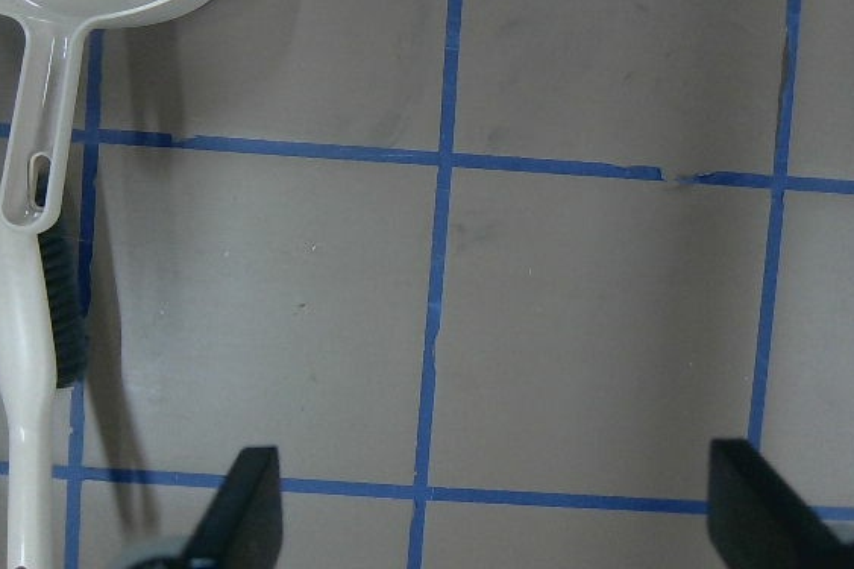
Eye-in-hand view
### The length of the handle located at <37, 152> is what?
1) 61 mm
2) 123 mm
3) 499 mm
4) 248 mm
2

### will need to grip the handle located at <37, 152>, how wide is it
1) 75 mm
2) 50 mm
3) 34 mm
3

